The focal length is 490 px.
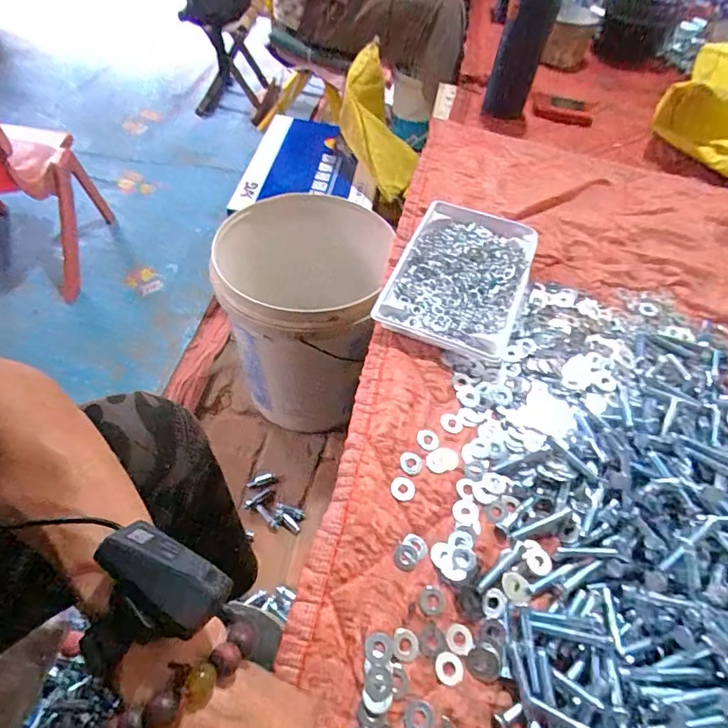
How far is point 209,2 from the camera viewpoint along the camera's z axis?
114.5cm

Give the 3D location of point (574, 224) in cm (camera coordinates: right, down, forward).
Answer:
(28.7, -19.0, 66.3)

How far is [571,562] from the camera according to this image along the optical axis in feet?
1.36

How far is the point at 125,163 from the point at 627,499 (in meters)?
1.42

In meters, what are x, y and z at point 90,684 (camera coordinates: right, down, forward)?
(-0.365, 0.429, 0.650)

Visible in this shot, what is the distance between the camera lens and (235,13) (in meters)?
1.20

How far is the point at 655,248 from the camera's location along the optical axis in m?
0.64

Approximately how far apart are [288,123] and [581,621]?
1.04 metres

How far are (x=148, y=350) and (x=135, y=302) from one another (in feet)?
0.40

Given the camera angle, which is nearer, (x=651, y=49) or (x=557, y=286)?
(x=557, y=286)

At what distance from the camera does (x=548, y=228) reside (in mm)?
657

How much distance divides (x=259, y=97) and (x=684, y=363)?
51.05 inches

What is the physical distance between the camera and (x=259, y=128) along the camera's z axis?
134.2cm

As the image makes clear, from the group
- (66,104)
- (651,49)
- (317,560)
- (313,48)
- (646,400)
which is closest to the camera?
(317,560)

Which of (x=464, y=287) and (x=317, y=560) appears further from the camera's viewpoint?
(x=464, y=287)

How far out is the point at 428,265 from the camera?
1.976 ft

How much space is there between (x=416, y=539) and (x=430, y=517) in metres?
0.03

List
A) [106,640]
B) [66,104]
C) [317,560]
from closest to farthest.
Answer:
[106,640] < [317,560] < [66,104]

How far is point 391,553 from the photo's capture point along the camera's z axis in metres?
0.42

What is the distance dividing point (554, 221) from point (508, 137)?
0.587 ft

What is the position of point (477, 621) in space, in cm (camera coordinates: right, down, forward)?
(9.0, 20.5, 38.7)

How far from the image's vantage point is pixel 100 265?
1140 millimetres

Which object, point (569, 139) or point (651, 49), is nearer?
point (569, 139)
